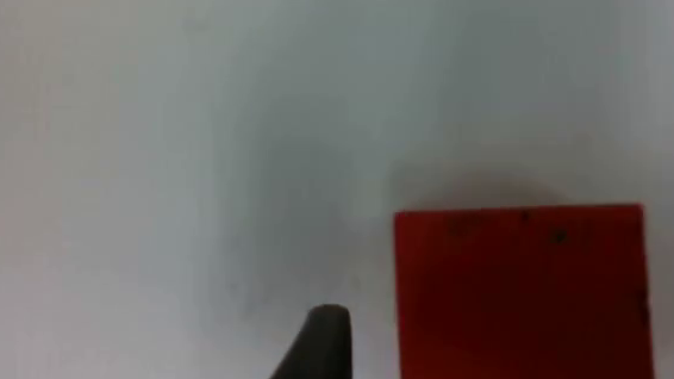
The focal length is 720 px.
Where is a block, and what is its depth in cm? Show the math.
Position in the image: (522, 312)
Endpoints: (398, 323), (649, 314)
Size in the image = sqrt((649 - 398)**2 + (323 - 314)**2) = 251 px
True size ~ 5.0 cm
Depth = focal length * true size / size in the image = 720 * 5.0 / 251 = 14.3 cm
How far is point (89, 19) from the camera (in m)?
0.20
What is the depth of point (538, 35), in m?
0.20
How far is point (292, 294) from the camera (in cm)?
19.0
